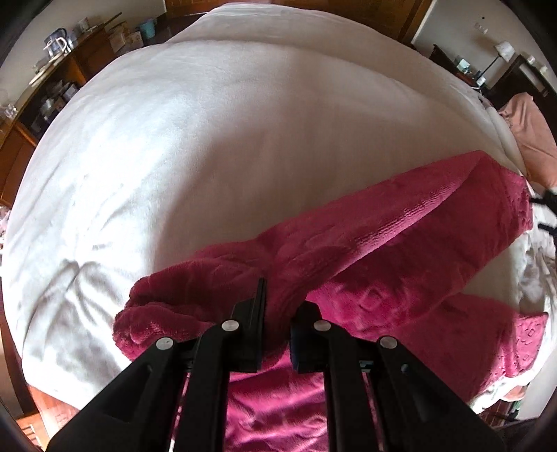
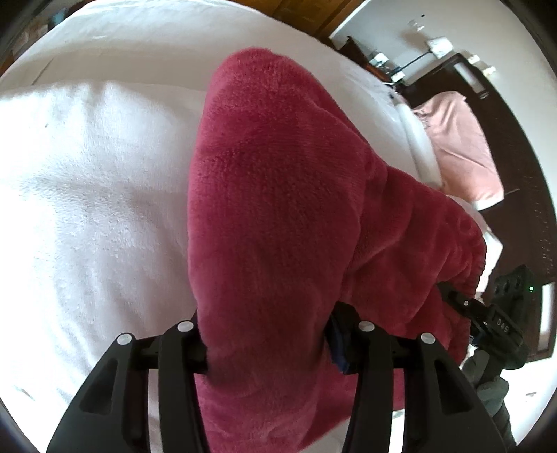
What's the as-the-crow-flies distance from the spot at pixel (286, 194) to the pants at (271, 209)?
7 millimetres
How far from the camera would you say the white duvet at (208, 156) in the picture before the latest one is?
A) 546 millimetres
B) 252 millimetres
B
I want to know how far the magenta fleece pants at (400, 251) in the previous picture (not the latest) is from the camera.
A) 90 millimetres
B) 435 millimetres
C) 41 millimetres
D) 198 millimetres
D
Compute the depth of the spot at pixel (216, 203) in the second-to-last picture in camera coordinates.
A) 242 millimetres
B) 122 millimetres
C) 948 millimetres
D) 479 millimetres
A
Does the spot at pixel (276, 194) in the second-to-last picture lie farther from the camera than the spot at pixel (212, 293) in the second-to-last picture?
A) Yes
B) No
A
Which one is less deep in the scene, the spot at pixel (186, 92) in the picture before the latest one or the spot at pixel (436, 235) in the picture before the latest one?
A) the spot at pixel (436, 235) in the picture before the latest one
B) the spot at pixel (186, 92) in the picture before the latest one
A
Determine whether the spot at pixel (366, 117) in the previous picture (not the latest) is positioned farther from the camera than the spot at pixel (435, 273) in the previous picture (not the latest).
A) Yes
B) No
A
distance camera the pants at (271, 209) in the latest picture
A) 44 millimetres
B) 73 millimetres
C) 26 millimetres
B
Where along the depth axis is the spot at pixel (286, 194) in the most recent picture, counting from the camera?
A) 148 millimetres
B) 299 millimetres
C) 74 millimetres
C
